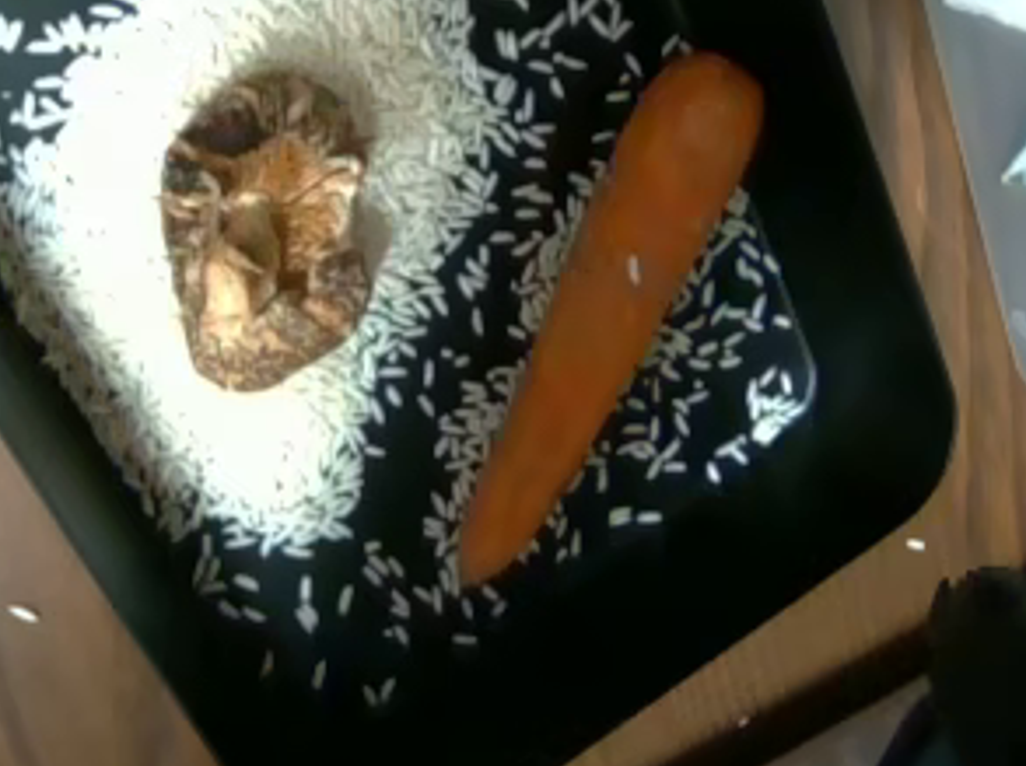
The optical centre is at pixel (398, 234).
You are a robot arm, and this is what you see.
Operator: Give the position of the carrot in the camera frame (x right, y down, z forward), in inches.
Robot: [2.6, -1.0, 9.9]
